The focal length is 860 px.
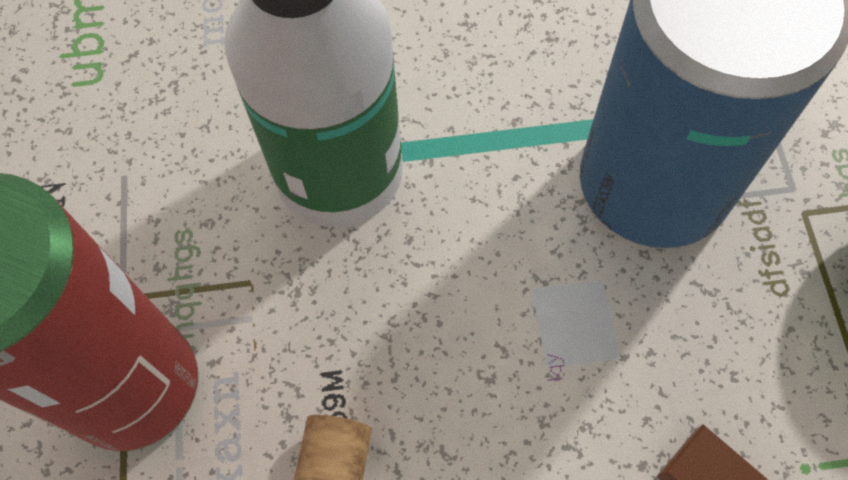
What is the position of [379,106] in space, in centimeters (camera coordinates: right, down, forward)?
(-1.6, -4.7, 30.2)

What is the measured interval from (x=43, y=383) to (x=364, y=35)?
0.142 meters

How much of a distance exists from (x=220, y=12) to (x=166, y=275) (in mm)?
136

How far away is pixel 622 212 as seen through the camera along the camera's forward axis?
0.341m

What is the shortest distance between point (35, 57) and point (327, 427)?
0.235m

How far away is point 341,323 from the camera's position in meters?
0.350

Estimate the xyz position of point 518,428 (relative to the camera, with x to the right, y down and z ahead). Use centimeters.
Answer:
(3.6, 7.3, 33.2)

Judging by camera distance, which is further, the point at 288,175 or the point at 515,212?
the point at 515,212

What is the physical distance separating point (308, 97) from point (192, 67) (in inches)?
5.75

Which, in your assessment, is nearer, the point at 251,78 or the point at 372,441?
the point at 251,78

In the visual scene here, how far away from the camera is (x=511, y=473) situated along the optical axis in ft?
1.066

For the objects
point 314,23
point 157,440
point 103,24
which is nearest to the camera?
point 314,23

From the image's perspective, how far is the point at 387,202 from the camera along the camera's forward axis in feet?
1.210

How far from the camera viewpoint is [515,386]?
1.109 ft

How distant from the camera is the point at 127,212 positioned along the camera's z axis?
1.220 ft

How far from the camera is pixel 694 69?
0.830 ft

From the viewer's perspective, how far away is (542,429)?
13.04 inches
